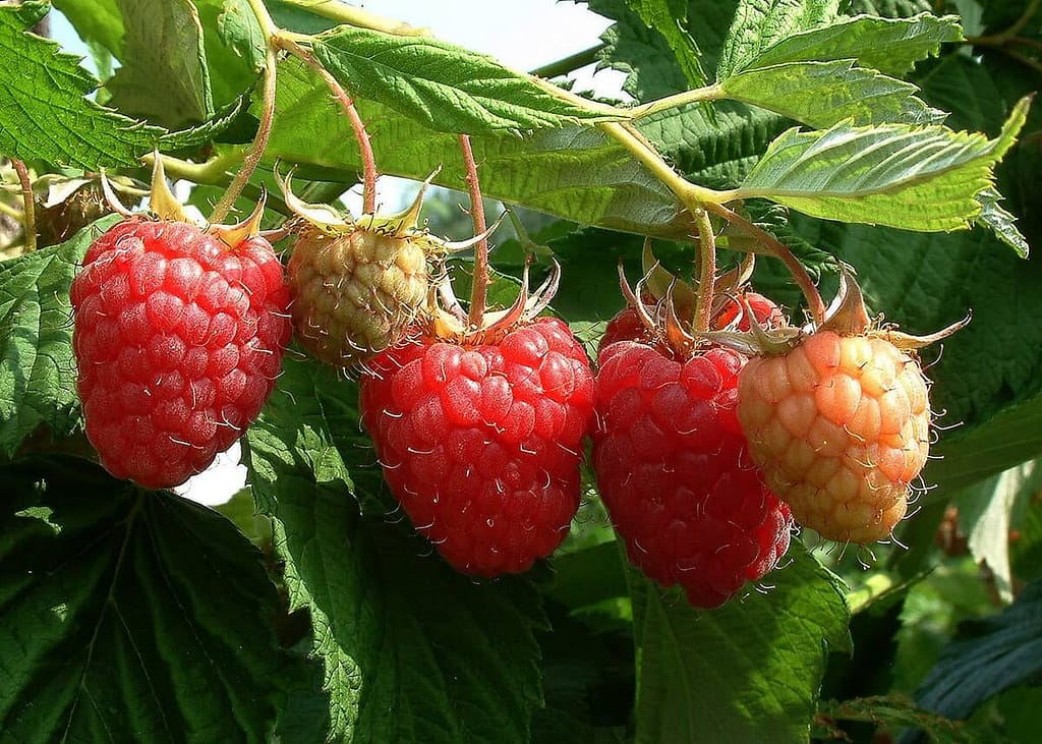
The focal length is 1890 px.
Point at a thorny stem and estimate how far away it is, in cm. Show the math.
Position in the image: (478, 230)
Edge pixels: (466, 134), (480, 326)
Apparent size = √((480 - 466)² + (326 - 134)²) = 193 px
Actual size ≈ 1.7 cm
Depth = focal length × actual size / apparent size = 1890 × 1.7 / 193 = 16.6 cm
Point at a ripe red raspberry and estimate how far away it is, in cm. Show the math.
Position in the image: (175, 345)
Edge pixels: (146, 487), (198, 228)
Apparent size = √((198 - 146)² + (487 - 228)²) = 264 px
Actual size ≈ 2.2 cm
Depth = focal length × actual size / apparent size = 1890 × 2.2 / 264 = 15.8 cm
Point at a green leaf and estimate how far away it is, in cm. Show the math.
Position in the image: (503, 158)
Edge pixels: (277, 117), (678, 205)
Apparent size = √((678 - 277)² + (205 - 117)²) = 411 px
Actual size ≈ 4.0 cm
Depth = focal length × actual size / apparent size = 1890 × 4.0 / 411 = 18.4 cm
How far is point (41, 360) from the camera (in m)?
0.175
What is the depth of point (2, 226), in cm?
20.0
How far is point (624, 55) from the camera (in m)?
0.218
